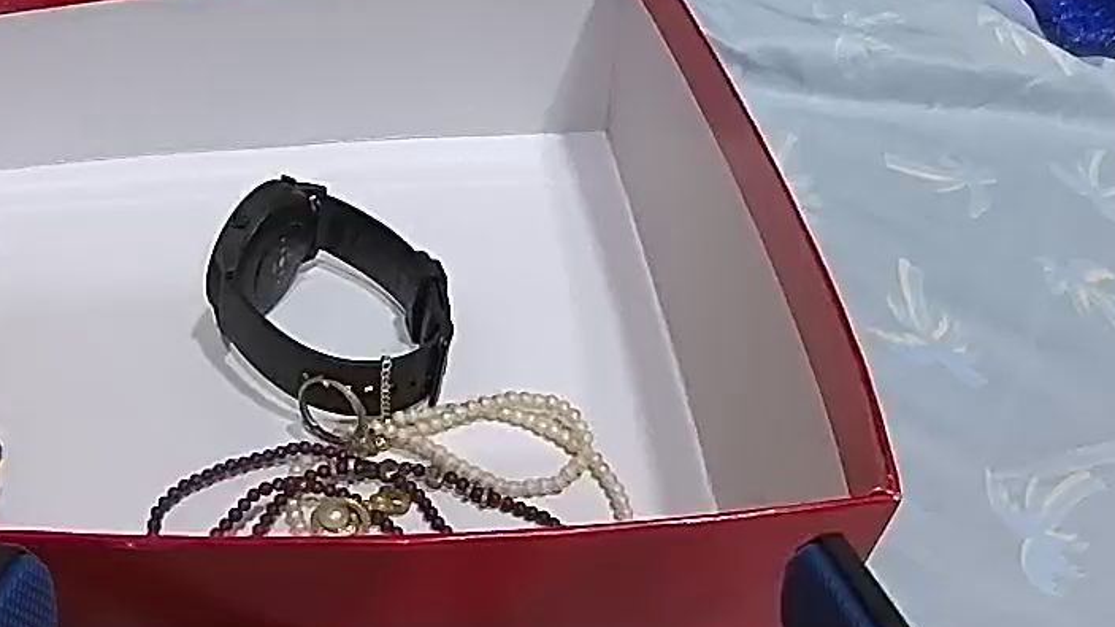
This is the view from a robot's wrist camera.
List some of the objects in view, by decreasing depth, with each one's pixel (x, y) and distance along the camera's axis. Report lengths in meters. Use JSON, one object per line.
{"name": "black wristwatch", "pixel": [283, 223], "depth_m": 0.295}
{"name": "dark bead necklace", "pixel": [338, 489], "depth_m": 0.258}

